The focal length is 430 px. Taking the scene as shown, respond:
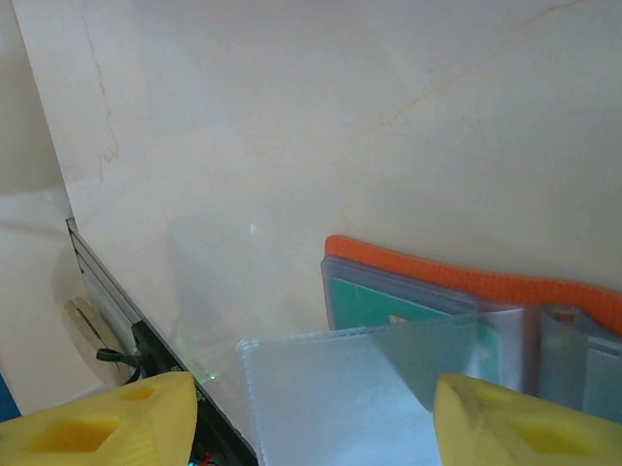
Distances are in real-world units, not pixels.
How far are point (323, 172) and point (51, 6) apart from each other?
279mm

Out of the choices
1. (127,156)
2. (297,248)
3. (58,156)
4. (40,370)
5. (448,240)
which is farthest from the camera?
(40,370)

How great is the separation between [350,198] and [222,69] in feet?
0.24

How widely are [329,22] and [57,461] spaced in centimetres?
10.9

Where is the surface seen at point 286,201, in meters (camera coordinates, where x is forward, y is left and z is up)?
(0.153, 0.009, 0.011)

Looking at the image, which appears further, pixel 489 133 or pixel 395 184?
pixel 395 184

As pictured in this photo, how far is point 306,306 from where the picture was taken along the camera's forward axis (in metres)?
0.17

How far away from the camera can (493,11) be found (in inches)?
3.19

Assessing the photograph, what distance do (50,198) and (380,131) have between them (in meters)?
0.50

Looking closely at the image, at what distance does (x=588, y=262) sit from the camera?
82mm

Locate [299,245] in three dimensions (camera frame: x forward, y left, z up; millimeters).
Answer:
(156, 4, -5)

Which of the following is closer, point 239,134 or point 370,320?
point 370,320

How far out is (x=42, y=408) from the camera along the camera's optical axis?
0.58 m

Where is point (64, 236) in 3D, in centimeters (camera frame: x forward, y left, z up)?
(52.3, 30.1, -0.5)

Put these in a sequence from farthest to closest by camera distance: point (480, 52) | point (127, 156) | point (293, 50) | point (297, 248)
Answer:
point (127, 156) → point (297, 248) → point (293, 50) → point (480, 52)

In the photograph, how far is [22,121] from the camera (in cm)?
45.4

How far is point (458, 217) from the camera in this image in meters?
0.10

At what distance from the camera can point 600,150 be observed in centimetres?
7.5

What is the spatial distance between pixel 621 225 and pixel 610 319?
1.8 centimetres

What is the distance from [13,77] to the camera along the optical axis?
43.5cm

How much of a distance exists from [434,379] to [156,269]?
0.24 meters

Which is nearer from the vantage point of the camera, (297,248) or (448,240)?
(448,240)

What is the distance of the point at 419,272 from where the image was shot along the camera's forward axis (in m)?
0.12
